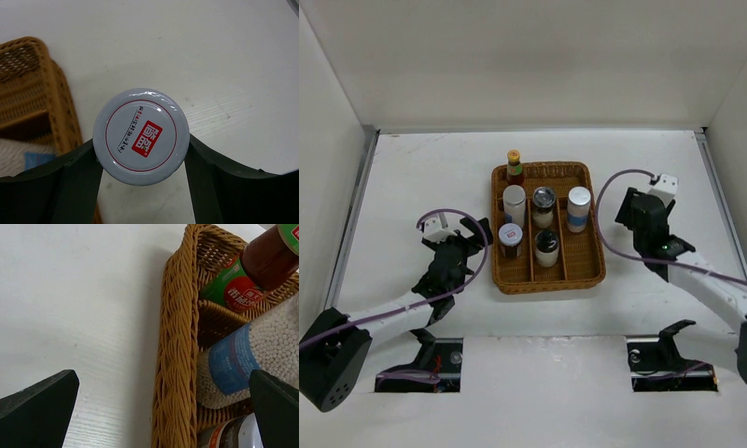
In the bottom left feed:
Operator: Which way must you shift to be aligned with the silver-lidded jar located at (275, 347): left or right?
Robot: right
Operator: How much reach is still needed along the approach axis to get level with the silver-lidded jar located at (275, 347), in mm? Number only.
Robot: 48
